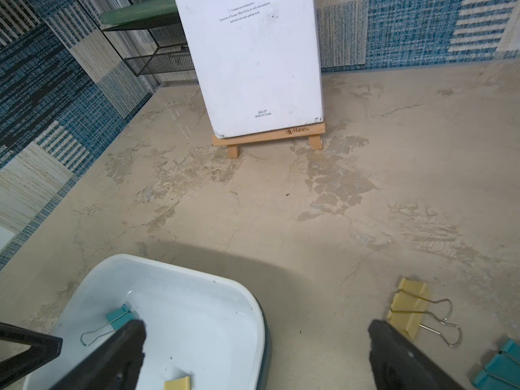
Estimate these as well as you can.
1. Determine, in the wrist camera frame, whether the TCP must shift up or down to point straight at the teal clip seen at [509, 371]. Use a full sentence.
From the wrist cam's viewpoint, getting the tool on the teal clip seen at [509, 371] means going down.
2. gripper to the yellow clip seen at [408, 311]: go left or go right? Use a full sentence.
With the gripper as reference, the yellow clip seen at [408, 311] sits to the right.
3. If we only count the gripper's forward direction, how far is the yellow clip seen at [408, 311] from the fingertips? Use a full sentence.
Counting only the direction the gripper points, the yellow clip seen at [408, 311] is ahead of the jaw tips by 10.1 cm.
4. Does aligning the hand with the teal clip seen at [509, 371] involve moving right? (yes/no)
yes
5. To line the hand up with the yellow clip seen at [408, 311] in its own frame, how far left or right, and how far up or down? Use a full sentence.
In the gripper frame, pointing the fingers straight at the yellow clip seen at [408, 311] calls for a shift of 14.8 cm right and 10.5 cm down.
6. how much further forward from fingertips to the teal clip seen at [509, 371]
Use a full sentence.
Counting only the direction the gripper points, the teal clip seen at [509, 371] is ahead of the jaw tips by 5.5 cm.
